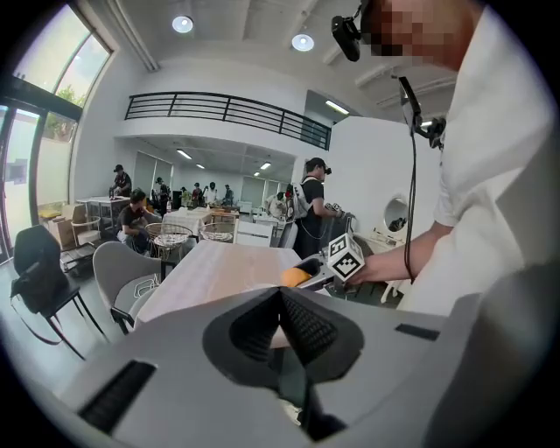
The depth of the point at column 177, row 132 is 2.32 meters.
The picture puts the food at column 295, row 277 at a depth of 0.35 meters.
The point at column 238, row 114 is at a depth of 2.74 meters.
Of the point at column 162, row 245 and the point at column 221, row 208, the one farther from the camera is the point at column 221, row 208.
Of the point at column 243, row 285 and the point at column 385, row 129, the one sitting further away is the point at column 385, row 129.
